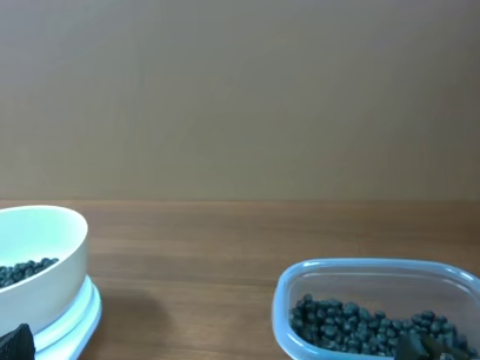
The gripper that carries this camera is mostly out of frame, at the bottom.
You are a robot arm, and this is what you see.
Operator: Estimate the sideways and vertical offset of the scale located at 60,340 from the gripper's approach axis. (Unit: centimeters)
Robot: left: 14.1 and down: 17.0
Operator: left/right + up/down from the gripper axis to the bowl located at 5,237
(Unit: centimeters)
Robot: left: 23.1 and down: 12.3
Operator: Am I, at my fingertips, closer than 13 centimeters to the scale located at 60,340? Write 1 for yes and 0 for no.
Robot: 0
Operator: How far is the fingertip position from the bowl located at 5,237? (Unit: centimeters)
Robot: 38.6
